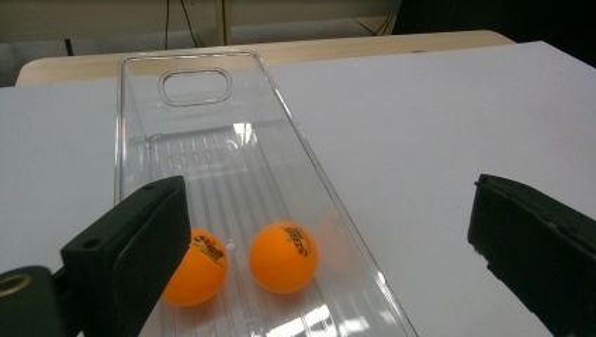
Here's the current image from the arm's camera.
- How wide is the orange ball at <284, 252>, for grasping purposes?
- About 3.8cm.
